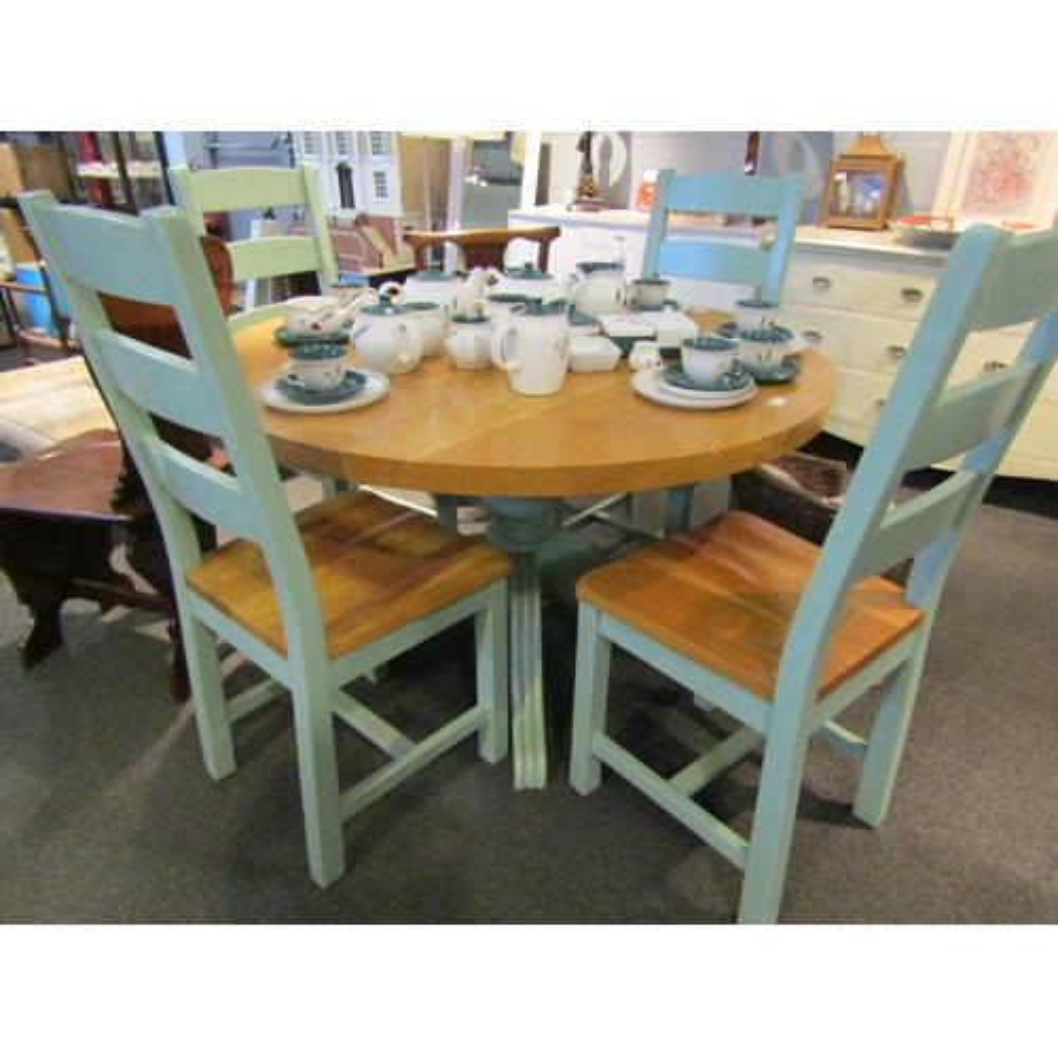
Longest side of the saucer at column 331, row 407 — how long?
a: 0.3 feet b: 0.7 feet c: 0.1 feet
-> b: 0.7 feet
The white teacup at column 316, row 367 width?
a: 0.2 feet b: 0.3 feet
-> b: 0.3 feet
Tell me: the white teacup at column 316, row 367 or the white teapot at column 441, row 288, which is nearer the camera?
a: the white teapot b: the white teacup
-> b: the white teacup
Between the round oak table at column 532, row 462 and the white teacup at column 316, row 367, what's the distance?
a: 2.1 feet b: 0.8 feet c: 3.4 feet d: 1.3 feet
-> d: 1.3 feet
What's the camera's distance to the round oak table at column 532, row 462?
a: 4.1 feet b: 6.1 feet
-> a: 4.1 feet
